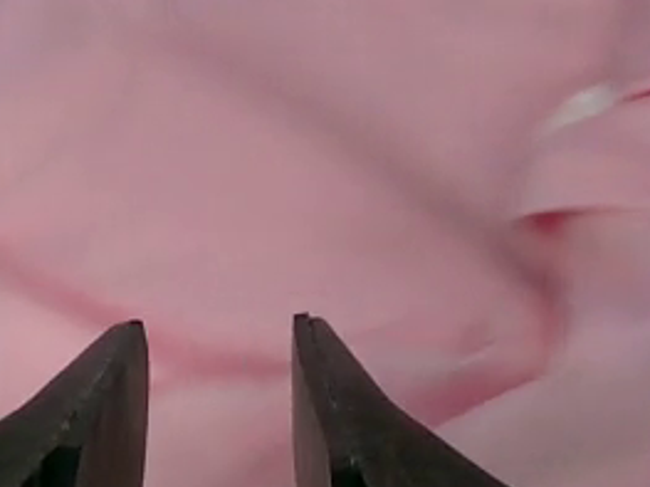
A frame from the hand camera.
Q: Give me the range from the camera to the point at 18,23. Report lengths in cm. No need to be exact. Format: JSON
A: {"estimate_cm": 30}
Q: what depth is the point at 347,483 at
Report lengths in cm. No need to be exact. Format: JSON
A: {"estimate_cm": 9}
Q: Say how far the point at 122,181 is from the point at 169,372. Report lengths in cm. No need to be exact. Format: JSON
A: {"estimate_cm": 6}
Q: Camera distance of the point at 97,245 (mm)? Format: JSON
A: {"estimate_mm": 292}
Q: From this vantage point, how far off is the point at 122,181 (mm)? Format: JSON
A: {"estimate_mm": 288}
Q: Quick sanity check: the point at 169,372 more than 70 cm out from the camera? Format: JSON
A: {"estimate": false}
